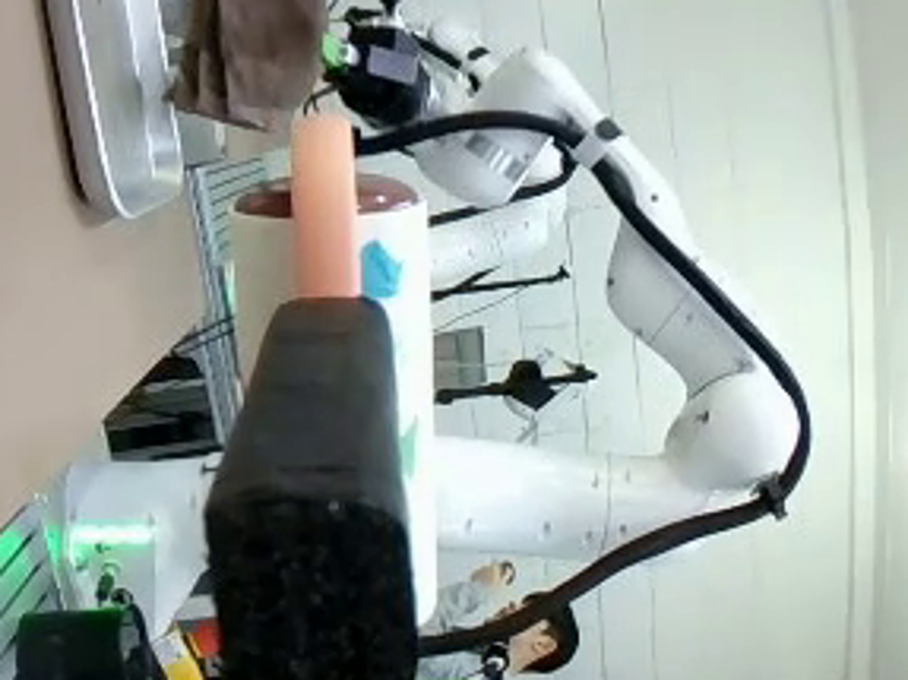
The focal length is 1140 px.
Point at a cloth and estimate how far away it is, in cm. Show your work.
Pixel: (257, 14)
Opposite edges: (189, 26), (319, 53)
Apparent size = √((319 - 189)² + (53 - 26)²) = 133 px
Actual size ≈ 11.1 cm
Depth = focal length · actual size / apparent size = 1140 · 11.1 / 133 = 95.1 cm
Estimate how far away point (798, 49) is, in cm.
362.1
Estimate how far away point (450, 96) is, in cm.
109.0
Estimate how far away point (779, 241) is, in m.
3.854
